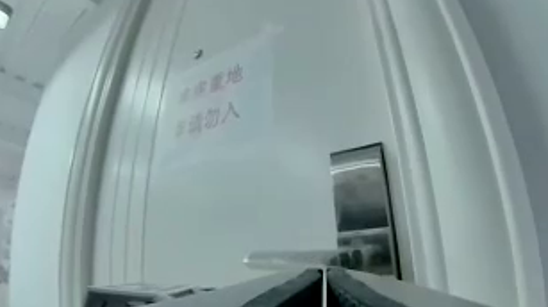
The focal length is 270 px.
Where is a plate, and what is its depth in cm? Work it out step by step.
Pixel: (361, 204)
Opposite edges: (334, 209), (391, 209)
Span in the image = 391 − 334 = 57 px
Actual span ≈ 6.4 cm
Depth = focal length × actual span / span in the image = 270 × 6.4 / 57 = 30.3 cm
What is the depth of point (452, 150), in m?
0.23
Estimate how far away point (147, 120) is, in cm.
54.9
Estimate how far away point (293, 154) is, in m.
0.36
